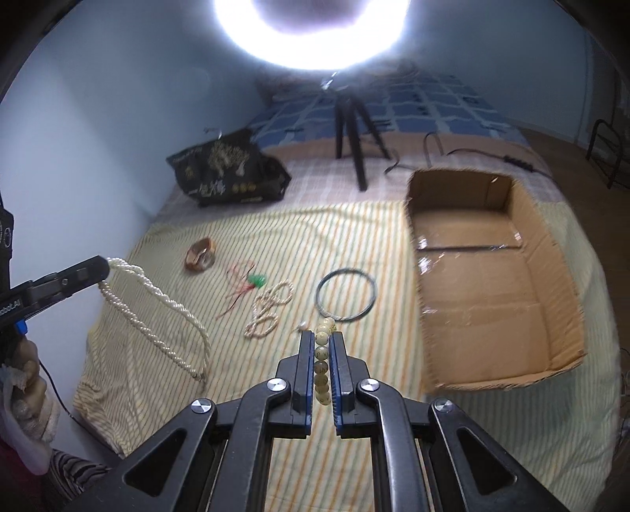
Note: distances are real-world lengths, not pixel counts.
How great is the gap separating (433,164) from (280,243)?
1.034 feet

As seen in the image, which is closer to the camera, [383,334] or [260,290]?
[383,334]

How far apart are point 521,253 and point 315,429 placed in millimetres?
326

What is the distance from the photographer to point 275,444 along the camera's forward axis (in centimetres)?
20.1

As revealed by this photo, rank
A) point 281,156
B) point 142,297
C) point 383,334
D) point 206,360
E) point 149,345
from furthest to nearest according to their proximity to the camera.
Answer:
point 281,156 → point 142,297 → point 149,345 → point 206,360 → point 383,334

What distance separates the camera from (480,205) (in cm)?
28.6

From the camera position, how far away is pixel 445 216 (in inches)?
11.62

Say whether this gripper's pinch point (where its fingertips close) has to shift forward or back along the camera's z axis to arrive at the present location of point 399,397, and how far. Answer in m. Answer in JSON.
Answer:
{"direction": "back", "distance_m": 0.058}

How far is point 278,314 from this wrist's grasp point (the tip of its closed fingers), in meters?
0.17

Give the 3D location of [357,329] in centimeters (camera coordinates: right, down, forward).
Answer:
(4.3, 5.9, 25.2)

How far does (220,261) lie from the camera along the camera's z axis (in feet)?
1.22

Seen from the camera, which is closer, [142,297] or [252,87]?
[142,297]

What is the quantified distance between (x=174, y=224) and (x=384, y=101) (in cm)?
78.9

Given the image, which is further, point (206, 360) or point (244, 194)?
point (244, 194)

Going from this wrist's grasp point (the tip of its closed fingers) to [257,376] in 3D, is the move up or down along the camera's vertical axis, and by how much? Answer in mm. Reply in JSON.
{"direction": "down", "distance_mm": 79}

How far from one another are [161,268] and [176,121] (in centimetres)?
51.1

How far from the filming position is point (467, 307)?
223 millimetres

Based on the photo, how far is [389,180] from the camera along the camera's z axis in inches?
15.05

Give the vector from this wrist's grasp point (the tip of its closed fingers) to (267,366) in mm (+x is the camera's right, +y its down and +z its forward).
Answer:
(-56, 67, 123)

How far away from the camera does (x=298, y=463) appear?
18.5 centimetres

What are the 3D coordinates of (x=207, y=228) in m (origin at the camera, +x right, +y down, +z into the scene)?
(-0.209, -0.086, 0.423)

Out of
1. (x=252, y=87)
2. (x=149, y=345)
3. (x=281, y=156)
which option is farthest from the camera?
(x=252, y=87)

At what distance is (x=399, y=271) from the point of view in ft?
0.91

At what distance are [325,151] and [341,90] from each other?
0.641 feet

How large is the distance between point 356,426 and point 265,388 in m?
0.03

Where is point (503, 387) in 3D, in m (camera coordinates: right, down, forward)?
(0.136, 0.083, 0.122)

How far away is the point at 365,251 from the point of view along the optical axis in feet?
1.01
